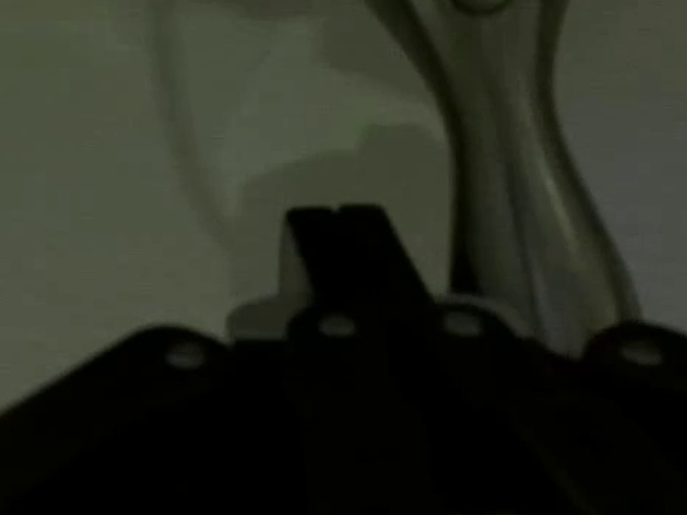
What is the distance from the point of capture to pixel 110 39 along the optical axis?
12.01 inches

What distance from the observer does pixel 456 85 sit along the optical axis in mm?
178

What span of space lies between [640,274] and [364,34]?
9.4 cm

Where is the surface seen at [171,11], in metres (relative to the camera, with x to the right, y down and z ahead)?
(-0.049, -0.071, 0.305)

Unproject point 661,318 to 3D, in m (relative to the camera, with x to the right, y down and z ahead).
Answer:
(0.076, 0.014, 0.288)

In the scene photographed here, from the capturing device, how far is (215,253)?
29.6cm

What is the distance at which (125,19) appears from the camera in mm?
306

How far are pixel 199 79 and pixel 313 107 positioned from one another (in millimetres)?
33

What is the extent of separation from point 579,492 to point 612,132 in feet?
0.688

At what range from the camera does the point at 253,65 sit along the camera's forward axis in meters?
0.302

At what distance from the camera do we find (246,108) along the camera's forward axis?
0.301 m

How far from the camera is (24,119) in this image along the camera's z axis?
0.304 m

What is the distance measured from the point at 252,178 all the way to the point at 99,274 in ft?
0.164

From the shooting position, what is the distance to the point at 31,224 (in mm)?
299

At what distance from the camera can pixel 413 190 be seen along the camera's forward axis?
29.6cm

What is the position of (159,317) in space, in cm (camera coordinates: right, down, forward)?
(-5.0, 1.6, 29.4)
